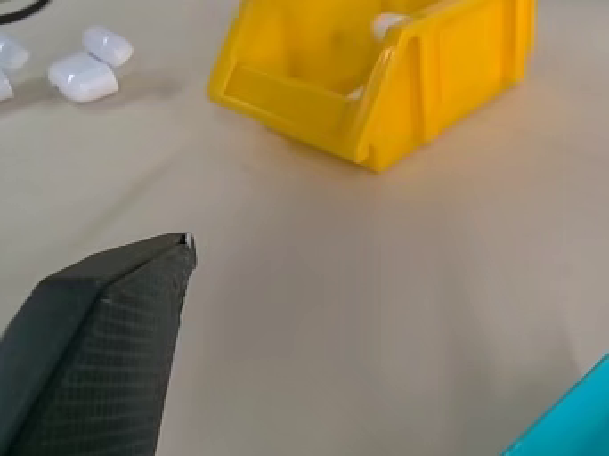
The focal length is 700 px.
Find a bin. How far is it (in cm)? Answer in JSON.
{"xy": [276, 79], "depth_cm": 39.7}
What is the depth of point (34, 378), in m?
0.061
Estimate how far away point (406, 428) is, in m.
0.242
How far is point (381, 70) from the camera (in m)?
0.352
